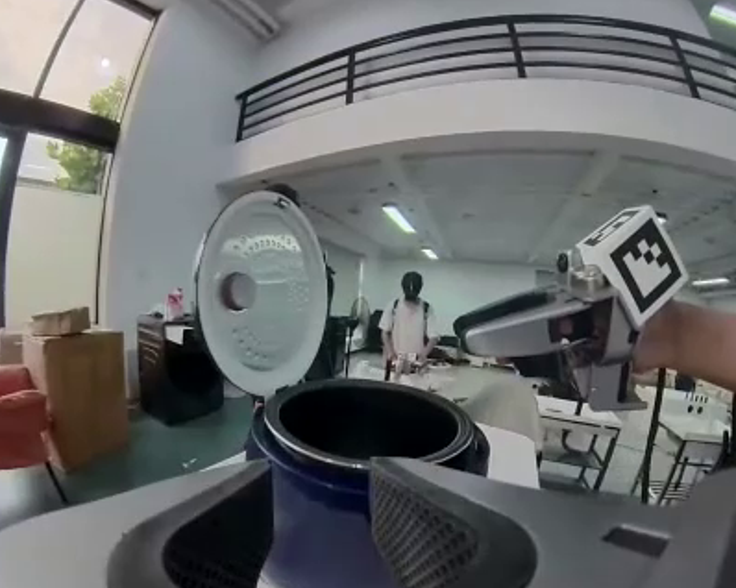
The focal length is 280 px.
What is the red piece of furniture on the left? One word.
Chair
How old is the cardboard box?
I can't tell the box's age from the photo.
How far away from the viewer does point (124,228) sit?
Point (124,228) sits about 6.4 feet away.
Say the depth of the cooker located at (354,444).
1.2 feet from the camera.
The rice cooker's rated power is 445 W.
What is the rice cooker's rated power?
445 W
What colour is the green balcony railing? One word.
Black
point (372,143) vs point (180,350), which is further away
Farther: point (372,143)
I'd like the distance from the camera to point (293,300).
Approximately 1.3 feet.
